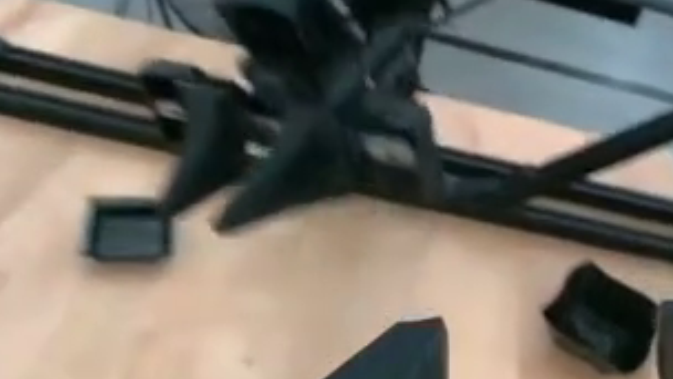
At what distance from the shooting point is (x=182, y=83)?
0.430m

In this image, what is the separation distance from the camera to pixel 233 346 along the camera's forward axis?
20.89 inches

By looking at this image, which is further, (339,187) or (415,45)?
(415,45)

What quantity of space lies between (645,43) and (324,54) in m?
2.630

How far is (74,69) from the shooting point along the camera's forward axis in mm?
706

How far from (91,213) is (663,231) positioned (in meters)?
0.502

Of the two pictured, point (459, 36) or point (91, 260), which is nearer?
point (91, 260)

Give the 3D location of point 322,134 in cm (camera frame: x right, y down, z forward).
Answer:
(-0.6, -2.9, 38.3)

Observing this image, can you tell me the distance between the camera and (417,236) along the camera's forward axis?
62.7 cm

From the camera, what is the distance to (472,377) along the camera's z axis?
0.527 m

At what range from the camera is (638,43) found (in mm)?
2665

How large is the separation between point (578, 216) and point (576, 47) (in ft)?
6.906

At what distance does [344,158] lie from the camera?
397 millimetres

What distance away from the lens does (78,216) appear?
60.4 cm

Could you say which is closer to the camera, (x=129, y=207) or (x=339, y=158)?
(x=339, y=158)

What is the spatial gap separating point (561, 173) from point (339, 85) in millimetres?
283

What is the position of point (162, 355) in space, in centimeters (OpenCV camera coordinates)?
(-11.6, 11.4, 52.2)

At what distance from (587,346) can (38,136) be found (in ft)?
1.599

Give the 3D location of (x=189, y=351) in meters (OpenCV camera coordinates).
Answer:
(-0.099, 0.112, 0.524)

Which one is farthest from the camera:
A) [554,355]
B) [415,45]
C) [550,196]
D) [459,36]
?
[459,36]

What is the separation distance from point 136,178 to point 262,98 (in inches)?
10.07

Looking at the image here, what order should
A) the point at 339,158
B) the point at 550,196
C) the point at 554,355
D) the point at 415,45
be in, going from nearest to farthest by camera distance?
the point at 339,158 < the point at 415,45 < the point at 554,355 < the point at 550,196

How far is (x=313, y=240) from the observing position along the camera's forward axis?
2.009 feet
